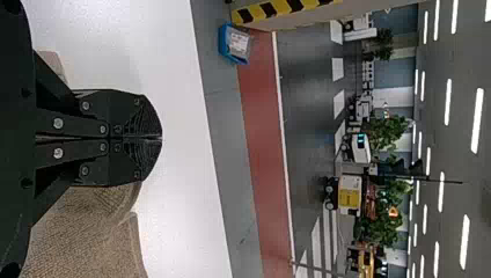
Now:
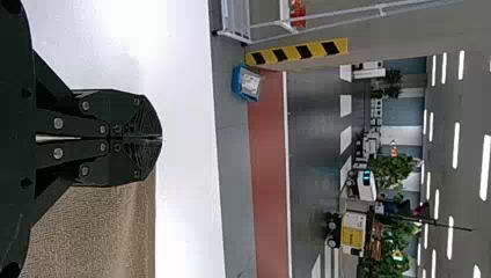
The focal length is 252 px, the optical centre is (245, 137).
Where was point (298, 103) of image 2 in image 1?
[289, 67]
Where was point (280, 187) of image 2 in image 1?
[277, 153]
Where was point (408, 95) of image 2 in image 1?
[399, 56]
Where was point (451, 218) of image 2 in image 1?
[442, 173]
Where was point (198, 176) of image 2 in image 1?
[180, 111]
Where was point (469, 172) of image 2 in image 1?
[460, 128]
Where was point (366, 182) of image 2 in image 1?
[360, 145]
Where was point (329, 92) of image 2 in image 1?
[320, 55]
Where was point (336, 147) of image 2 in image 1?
[330, 112]
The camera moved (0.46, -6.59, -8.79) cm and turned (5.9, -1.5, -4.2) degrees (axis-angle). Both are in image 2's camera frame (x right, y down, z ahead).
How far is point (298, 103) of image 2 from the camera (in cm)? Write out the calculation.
Same point in image 1: (289, 67)
Lens distortion: small
Without the rotation = (289, 67) rotated by (-5.9, 1.5, 4.2) degrees = (299, 98)
Parallax in y = 98 - 103 = -5 px, too small to triangulate
Depth by eye ≈ 338.4 cm
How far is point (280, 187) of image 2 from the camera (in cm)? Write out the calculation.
Same point in image 1: (277, 153)
Lens distortion: small
Without the rotation = (277, 153) rotated by (-5.9, 1.5, 4.2) degrees = (282, 182)
Parallax in y = 182 - 187 = -5 px, too small to triangulate
Depth by eye ≈ 287.1 cm
